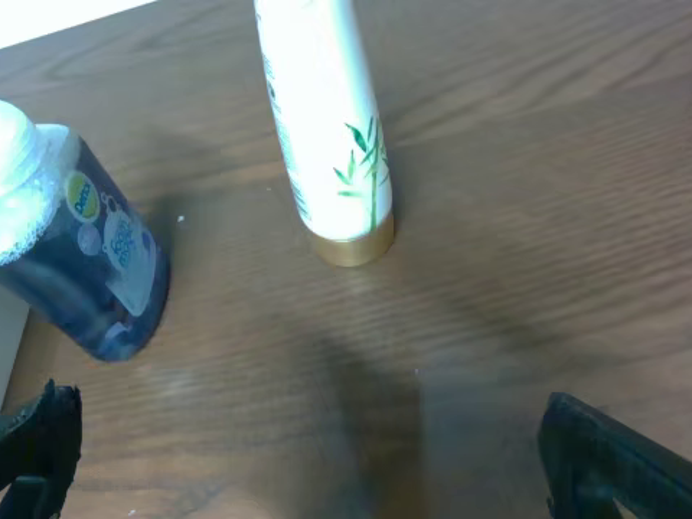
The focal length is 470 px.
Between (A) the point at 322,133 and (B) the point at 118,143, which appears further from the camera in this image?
(B) the point at 118,143

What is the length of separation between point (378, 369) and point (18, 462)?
16.2 centimetres

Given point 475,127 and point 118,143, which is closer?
point 475,127

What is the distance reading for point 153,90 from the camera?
0.40 meters

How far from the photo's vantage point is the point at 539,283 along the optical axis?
0.23 m

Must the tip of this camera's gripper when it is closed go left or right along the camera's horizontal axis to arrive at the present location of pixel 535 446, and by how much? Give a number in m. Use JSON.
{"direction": "right", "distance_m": 0.082}

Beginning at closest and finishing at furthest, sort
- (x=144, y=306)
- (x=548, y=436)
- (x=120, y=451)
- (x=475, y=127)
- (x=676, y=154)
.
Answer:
(x=548, y=436) < (x=120, y=451) < (x=144, y=306) < (x=676, y=154) < (x=475, y=127)

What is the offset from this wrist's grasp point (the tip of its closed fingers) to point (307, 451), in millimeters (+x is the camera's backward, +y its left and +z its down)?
(-106, 9, 49)

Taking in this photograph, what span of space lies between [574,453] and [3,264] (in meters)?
0.20

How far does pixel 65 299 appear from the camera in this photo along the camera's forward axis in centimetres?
19.8

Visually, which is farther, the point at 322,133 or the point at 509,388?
the point at 509,388

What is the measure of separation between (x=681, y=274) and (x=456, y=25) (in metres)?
0.25

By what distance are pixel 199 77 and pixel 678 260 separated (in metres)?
0.36

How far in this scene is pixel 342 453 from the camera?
0.20 m

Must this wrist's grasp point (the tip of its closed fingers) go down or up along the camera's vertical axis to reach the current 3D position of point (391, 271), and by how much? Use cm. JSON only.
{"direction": "up", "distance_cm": 2.8}

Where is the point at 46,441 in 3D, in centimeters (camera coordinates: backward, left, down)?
(-7.9, 5.4, 3.3)

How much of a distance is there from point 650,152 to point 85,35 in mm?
541

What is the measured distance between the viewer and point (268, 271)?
0.856 ft

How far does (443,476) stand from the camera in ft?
0.62

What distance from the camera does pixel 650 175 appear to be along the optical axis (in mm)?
258

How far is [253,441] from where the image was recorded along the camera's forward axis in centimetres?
20.6

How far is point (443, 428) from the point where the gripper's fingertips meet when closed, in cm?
12.0

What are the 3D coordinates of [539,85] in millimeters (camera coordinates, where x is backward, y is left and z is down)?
(-315, -126, -114)

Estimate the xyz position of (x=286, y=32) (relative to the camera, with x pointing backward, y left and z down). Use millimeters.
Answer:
(-158, 21, -78)

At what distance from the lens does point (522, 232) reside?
0.25 meters

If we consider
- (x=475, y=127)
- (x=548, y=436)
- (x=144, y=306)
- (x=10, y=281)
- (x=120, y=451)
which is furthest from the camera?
(x=475, y=127)
